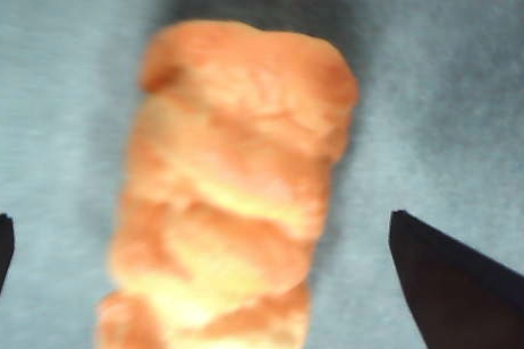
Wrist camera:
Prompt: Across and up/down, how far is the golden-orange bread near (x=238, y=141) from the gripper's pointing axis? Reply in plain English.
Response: To center the golden-orange bread near (x=238, y=141) on the tool axis, the gripper moves 0.8 centimetres right and 2.0 centimetres up.

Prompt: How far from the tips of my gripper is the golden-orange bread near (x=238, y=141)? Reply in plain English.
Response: The separation between the fingertips and the golden-orange bread near (x=238, y=141) measures 2.3 centimetres.

